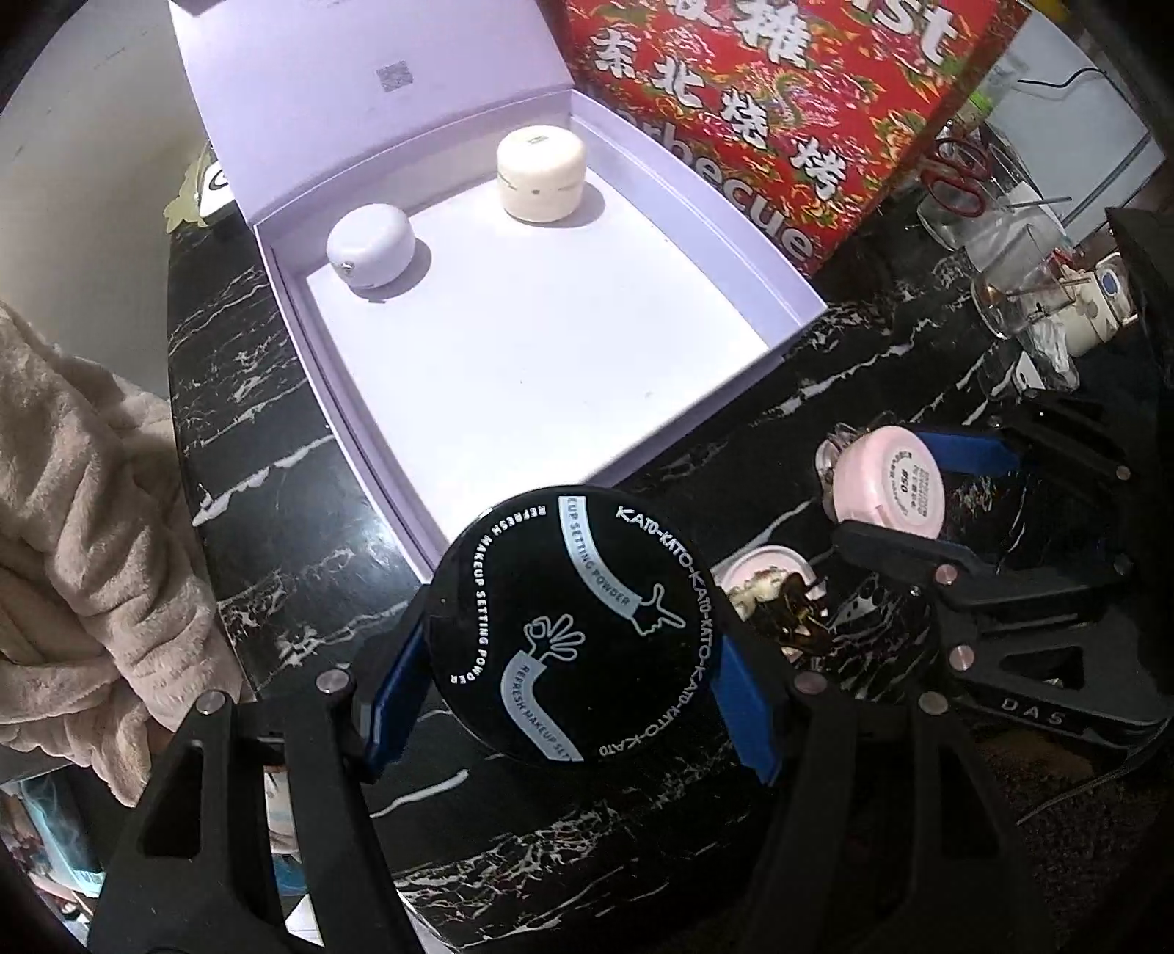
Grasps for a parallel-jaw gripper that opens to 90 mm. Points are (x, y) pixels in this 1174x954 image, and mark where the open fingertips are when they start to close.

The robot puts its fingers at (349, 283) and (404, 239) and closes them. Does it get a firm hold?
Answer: No

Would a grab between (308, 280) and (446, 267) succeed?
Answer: No

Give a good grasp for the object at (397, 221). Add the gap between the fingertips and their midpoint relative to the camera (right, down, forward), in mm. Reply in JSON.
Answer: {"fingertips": [[323, 288], [432, 236]], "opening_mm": 71, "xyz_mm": [-114, -122, 224]}

